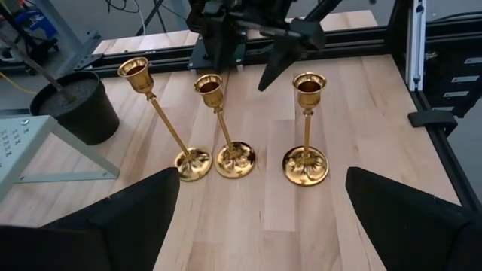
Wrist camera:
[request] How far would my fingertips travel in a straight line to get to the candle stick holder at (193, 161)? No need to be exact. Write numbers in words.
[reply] two hundred ninety-five millimetres
